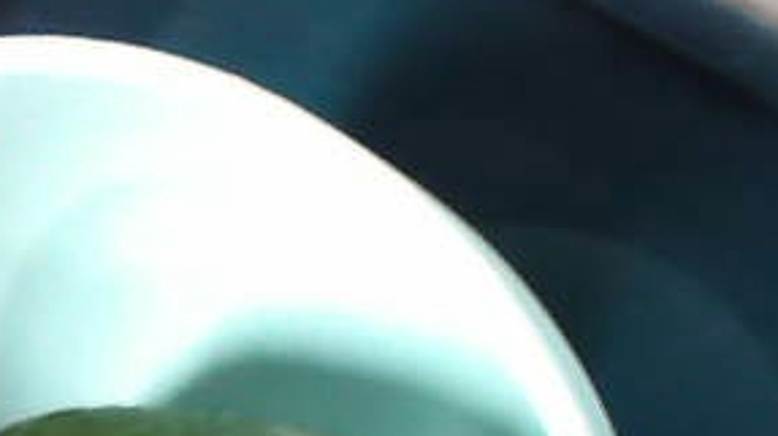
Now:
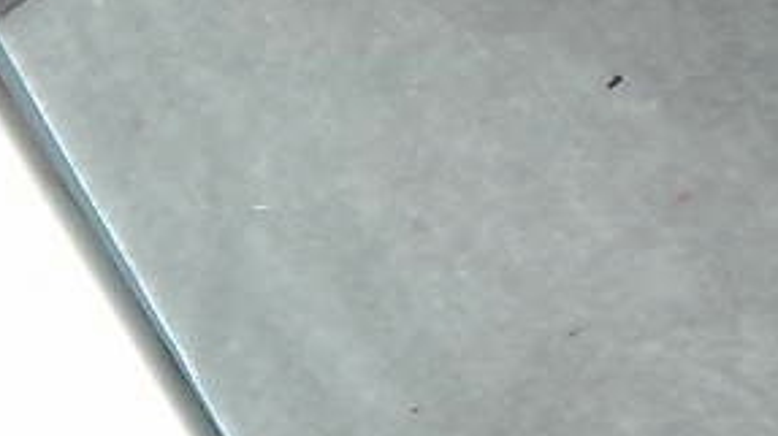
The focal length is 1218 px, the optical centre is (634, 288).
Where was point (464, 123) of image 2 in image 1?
out of view
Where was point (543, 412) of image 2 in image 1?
out of view
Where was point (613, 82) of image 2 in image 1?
out of view
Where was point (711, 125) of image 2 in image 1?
out of view
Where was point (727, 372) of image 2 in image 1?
out of view
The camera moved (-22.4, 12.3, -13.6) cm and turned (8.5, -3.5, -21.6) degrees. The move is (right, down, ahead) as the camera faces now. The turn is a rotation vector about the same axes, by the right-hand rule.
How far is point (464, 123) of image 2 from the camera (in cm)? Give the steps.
Match in image 1: out of view, so can't triangulate
Estimated depth ≈ 37.3 cm
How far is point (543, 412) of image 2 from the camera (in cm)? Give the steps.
Match in image 1: out of view, so can't triangulate
Estimated depth ≈ 34.1 cm
